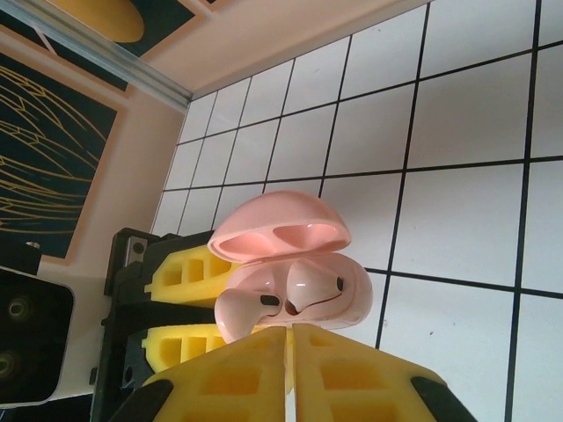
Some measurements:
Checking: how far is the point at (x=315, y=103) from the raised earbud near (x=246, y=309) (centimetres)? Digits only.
39.8
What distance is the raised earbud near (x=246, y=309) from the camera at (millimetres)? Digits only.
105
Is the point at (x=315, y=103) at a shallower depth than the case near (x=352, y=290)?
no
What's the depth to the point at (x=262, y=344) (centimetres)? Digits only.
7.8
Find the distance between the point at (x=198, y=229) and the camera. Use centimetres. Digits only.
56.1
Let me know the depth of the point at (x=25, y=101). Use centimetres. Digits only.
59.8
